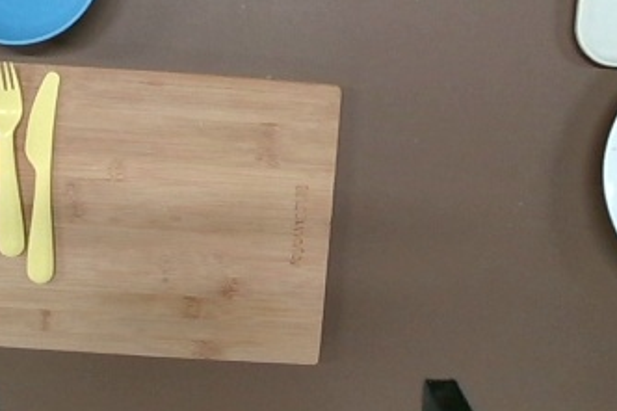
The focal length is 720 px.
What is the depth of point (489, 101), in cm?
60.5
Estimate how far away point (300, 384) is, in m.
0.620
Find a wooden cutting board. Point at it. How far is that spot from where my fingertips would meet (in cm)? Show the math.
Where the fingertips would meet: pixel (211, 395), depth ~ 16.4 cm
Wooden cutting board: pixel (190, 179), depth ~ 59.0 cm
Ahead = object depth - fingertip depth = 59.0 - 16.4 = 42.6 cm
Right of the fingertips ~ -4.4 cm
Down from the fingertips ~ -1.6 cm
Distance = sqrt(ahead**2 + right**2 + down**2) = sqrt(42.6**2 + (-4.4)**2 + (-1.6)**2) = 42.9 cm
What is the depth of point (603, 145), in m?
0.614
